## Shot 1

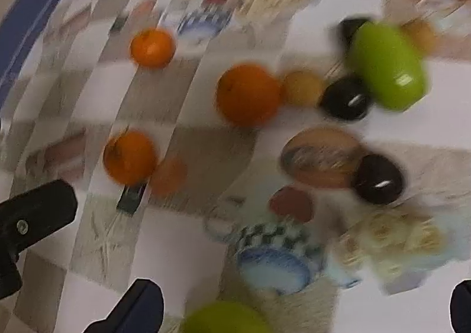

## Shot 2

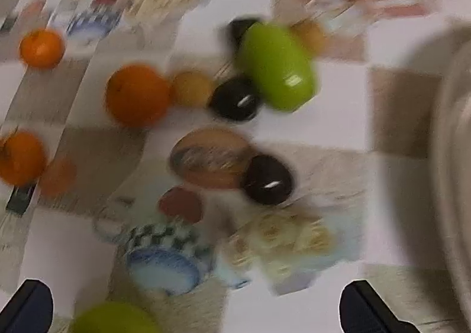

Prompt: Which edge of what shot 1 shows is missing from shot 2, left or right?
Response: left

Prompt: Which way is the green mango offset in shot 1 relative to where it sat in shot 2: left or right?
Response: right

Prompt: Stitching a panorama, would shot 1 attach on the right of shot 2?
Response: no

